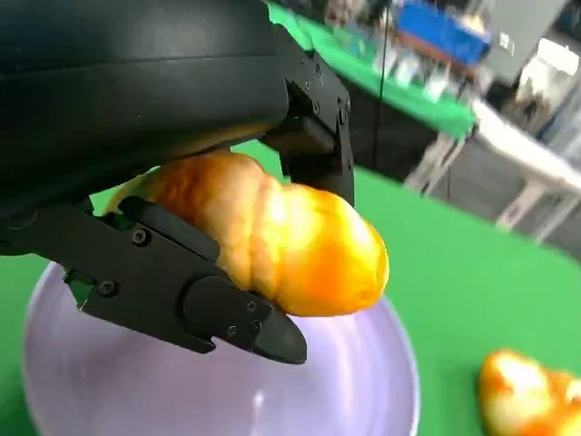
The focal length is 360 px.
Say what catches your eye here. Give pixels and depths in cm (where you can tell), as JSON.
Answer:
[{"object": "plate", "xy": [345, 382], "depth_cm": 20.2}, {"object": "bread", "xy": [282, 240]}]

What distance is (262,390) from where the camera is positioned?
181 mm

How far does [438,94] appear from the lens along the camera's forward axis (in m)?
0.93

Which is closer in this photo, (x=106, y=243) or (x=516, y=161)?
(x=106, y=243)

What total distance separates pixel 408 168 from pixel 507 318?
696 mm

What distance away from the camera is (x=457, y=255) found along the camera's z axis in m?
0.41

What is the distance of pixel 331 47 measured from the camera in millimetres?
871

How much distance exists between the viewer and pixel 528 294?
0.40m

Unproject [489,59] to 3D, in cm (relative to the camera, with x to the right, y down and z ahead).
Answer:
(61.5, -50.8, 112.0)

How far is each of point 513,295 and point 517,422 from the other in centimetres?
21.8

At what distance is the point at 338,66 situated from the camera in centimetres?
84.9

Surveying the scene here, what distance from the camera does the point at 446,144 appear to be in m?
0.94

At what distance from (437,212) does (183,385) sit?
1.395 feet

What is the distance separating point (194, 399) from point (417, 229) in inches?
13.03

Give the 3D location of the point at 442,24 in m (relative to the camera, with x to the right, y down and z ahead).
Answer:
(0.373, -0.496, 0.898)

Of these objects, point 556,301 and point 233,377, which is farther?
point 556,301

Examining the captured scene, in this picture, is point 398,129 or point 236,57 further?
point 398,129

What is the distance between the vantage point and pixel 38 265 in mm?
190
